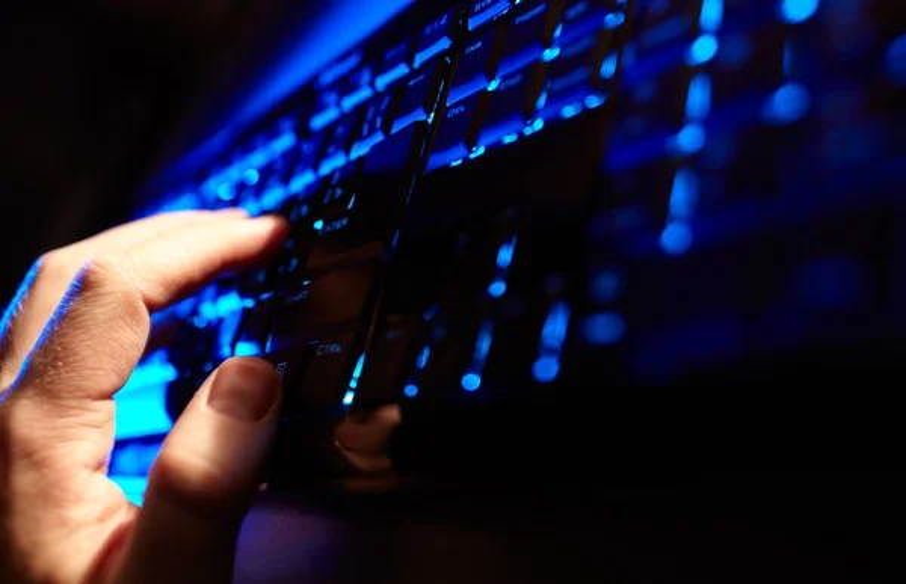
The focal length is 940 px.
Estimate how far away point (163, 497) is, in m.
0.155
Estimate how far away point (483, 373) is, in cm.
14.2
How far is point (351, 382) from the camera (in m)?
0.163
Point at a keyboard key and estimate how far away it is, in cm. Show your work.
Location: (323, 305)
Endpoints: (272, 337), (373, 275)
Span in pixels = sqrt((373 - 272)^2 + (337 - 275)^2) = 119 px
Physical span: about 2.3 cm
Depth = focal length * physical span / span in pixels = 940 * 2.3 / 119 = 18.2 cm
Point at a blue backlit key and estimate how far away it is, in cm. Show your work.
Location: (580, 76)
Endpoints: (547, 115), (610, 33)
Span in pixels = sqrt((610 - 547)^2 + (115 - 33)^2) = 103 px
Physical span: about 1.7 cm
Depth = focal length * physical span / span in pixels = 940 * 1.7 / 103 = 15.5 cm
